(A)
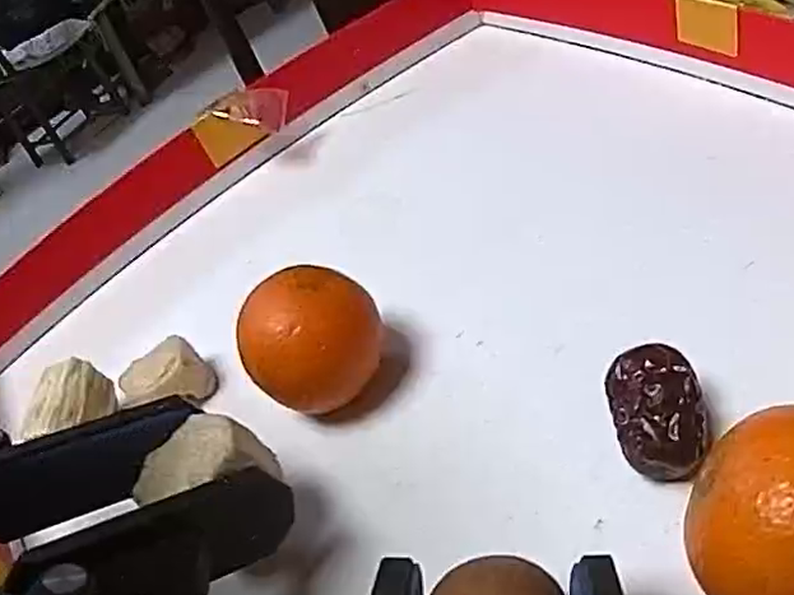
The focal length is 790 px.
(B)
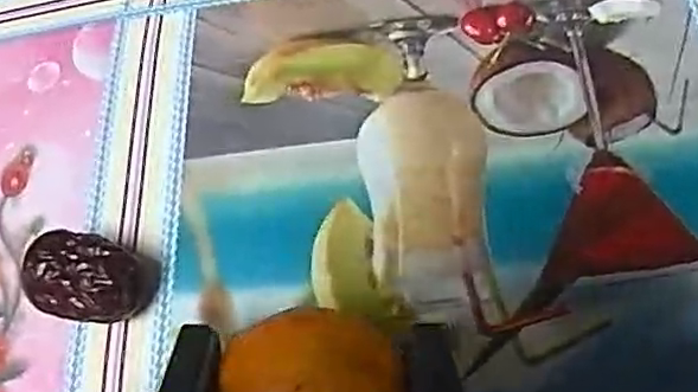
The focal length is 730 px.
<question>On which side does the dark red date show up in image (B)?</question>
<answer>Left.</answer>
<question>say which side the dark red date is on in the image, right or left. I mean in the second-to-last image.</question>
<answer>Right.</answer>
